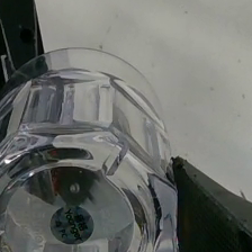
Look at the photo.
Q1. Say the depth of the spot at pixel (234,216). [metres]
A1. 0.093

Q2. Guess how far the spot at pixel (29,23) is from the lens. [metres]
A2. 0.221

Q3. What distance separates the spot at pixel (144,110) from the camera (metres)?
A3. 0.151

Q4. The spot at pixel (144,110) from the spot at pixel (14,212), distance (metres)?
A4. 0.054

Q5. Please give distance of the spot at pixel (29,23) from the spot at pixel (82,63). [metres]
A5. 0.077

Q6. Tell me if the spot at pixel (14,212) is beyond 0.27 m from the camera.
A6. nope

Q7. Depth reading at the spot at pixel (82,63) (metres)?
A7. 0.159

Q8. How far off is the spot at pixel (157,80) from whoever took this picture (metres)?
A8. 0.509

